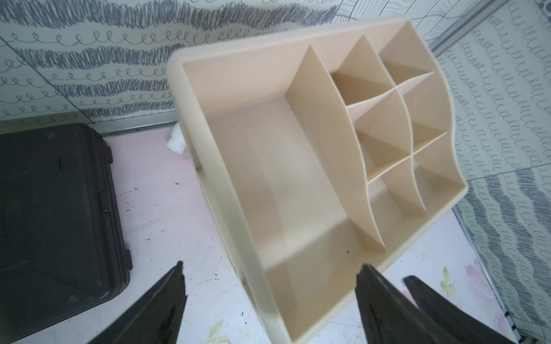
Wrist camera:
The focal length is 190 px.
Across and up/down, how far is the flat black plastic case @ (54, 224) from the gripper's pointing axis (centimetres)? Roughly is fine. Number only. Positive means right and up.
-26, -8
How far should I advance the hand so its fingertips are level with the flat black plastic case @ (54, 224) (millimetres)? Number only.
118
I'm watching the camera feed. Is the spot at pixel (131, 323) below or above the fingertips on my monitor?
below
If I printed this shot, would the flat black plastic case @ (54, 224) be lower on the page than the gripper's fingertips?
no
